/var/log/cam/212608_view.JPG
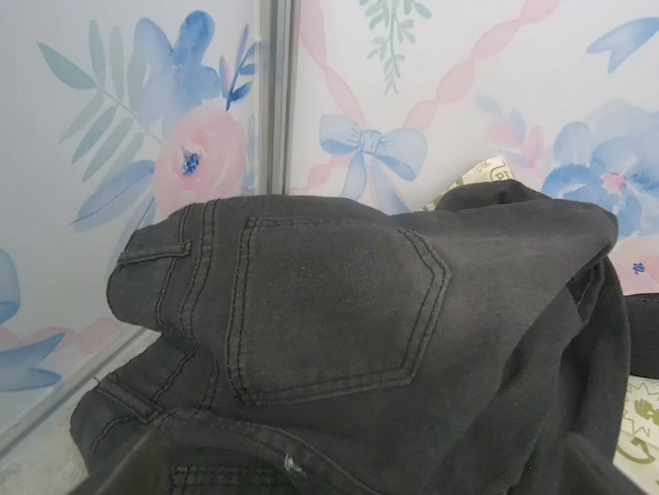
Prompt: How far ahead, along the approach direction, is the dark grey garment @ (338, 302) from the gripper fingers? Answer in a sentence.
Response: In the gripper's forward direction, the gap from the tips to the dark grey garment @ (338, 302) measures 5.3 inches.

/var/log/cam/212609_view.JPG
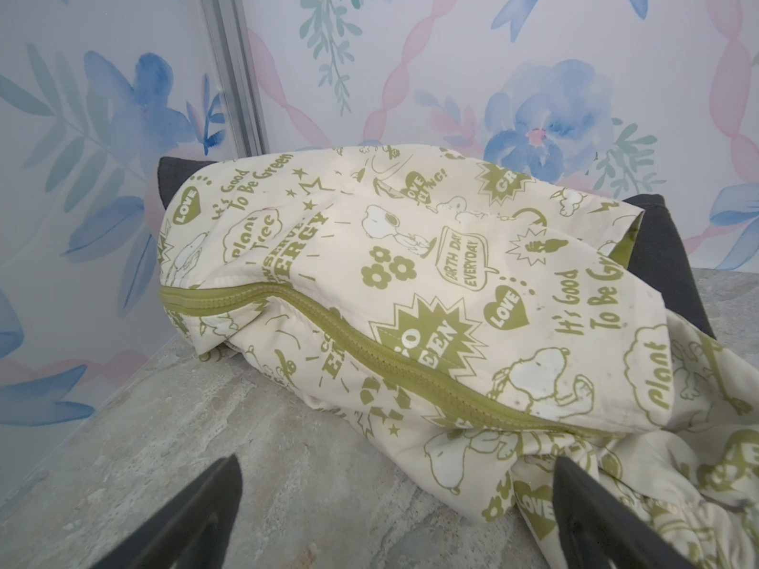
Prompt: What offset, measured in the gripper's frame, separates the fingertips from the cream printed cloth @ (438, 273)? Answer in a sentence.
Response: The move that takes the tool tip to the cream printed cloth @ (438, 273), in its own frame, is 1.2 inches to the right, 0.3 inches up and 4.7 inches forward.

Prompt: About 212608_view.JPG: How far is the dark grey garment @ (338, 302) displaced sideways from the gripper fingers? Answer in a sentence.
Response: The horizontal offset in the image from the tool tip to the dark grey garment @ (338, 302) is 0.3 inches to the left.

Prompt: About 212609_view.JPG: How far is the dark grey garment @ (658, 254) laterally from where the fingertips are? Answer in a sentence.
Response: The left/right gap between the gripper fingers and the dark grey garment @ (658, 254) measures 8.3 inches to the right.

